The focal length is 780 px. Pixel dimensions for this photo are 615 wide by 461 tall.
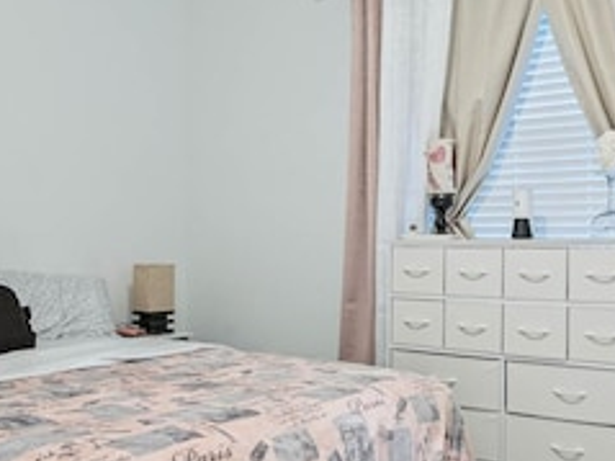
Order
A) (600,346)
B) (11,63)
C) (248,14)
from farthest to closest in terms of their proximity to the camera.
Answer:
1. (248,14)
2. (11,63)
3. (600,346)

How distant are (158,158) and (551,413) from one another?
2658 millimetres

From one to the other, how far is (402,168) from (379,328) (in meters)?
0.77

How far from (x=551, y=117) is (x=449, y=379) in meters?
1.23

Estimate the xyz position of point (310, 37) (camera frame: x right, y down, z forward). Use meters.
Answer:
(0.02, -1.03, 4.20)

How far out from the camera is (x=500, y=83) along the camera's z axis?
342cm

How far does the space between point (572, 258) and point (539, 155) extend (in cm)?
68

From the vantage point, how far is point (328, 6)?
413 cm

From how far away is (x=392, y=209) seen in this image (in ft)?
12.1

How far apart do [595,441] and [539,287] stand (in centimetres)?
60

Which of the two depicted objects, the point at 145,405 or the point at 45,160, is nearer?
the point at 145,405

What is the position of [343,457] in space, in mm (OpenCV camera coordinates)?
(94, 581, 1975)

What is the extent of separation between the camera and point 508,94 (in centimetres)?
343

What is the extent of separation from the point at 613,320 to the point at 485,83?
123cm

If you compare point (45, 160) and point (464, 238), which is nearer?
point (464, 238)

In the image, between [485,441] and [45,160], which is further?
[45,160]

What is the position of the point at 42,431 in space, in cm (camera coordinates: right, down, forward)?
(-59, 45, 174)

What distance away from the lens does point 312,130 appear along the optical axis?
4179 millimetres

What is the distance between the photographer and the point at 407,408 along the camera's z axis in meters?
2.29

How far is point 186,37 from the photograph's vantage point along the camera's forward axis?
15.5 feet

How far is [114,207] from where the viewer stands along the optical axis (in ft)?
14.1

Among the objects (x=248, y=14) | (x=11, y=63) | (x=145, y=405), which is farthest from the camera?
(x=248, y=14)

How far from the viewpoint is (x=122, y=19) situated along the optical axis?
171 inches
